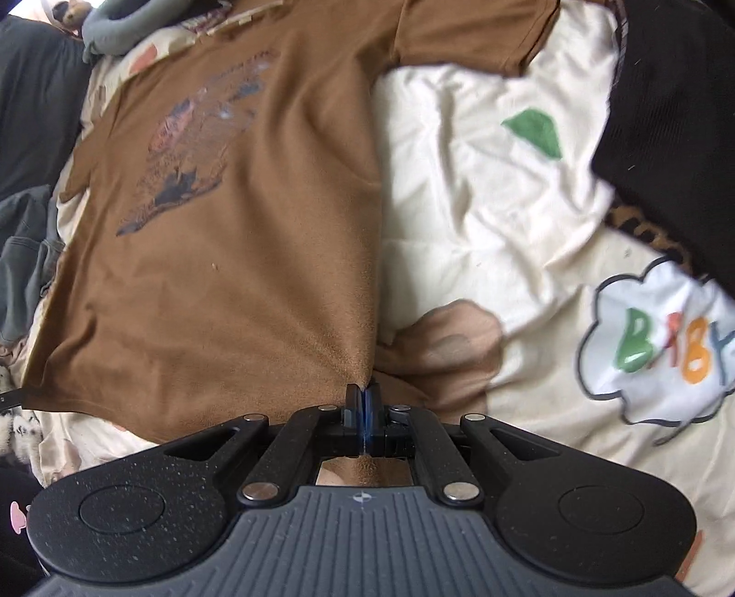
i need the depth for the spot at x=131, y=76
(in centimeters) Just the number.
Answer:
44.1
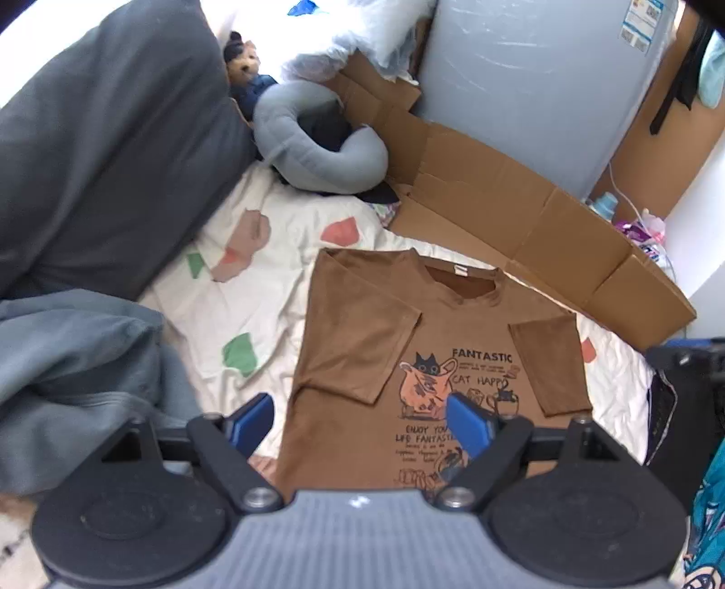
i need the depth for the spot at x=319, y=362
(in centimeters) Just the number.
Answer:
49.4
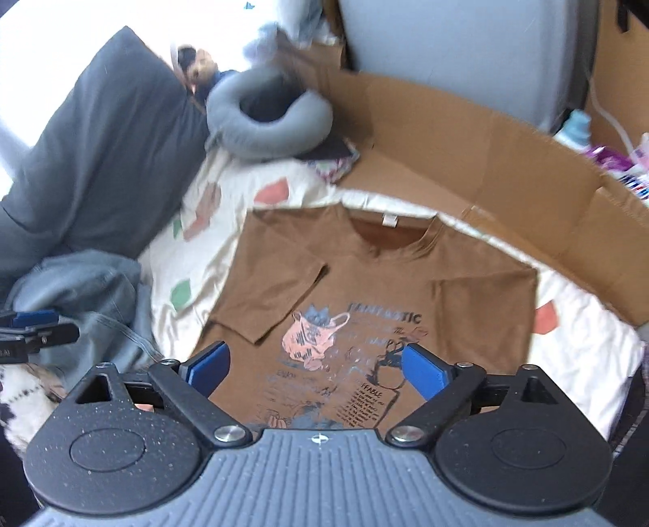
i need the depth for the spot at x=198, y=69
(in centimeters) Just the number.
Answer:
59.1
